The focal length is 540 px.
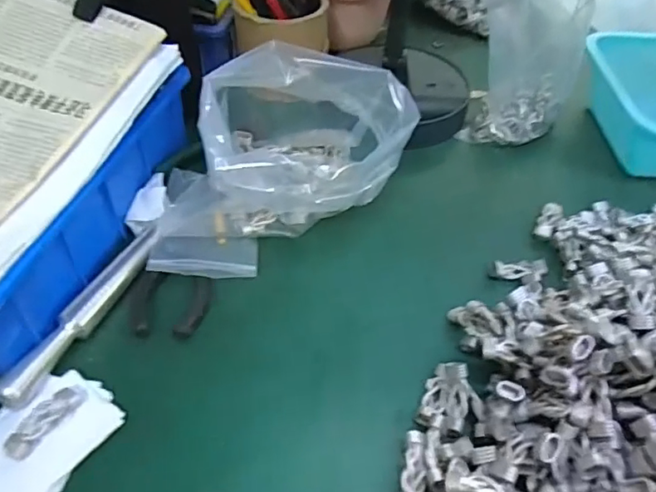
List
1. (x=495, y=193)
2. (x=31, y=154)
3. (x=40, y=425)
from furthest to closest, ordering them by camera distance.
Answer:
(x=495, y=193) → (x=31, y=154) → (x=40, y=425)

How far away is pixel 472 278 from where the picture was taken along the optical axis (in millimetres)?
443

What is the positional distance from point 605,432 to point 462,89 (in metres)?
0.394

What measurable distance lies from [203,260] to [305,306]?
0.088 metres

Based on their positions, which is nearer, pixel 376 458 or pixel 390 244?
pixel 376 458

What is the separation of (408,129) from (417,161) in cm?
14.5

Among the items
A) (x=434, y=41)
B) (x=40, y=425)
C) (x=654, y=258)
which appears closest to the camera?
(x=40, y=425)

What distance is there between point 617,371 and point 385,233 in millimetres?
220

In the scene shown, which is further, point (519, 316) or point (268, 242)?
point (268, 242)

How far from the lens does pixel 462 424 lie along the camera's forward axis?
341 mm

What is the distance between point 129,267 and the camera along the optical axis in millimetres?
409

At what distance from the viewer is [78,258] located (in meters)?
0.390

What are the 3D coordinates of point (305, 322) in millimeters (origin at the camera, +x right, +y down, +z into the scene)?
(-17, 58, 406)

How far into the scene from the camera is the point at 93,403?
34.1 cm

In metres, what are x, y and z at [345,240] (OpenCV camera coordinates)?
(0.016, -0.005, 0.472)

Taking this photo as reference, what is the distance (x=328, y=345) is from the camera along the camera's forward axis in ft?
1.295

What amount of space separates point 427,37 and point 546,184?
316 millimetres

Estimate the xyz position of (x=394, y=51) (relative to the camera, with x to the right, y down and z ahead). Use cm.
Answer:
(7.7, -22.7, 62.9)

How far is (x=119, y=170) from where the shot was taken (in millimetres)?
415

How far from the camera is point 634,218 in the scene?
1.587ft

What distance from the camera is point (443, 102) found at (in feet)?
1.840

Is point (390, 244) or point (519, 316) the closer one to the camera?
point (519, 316)
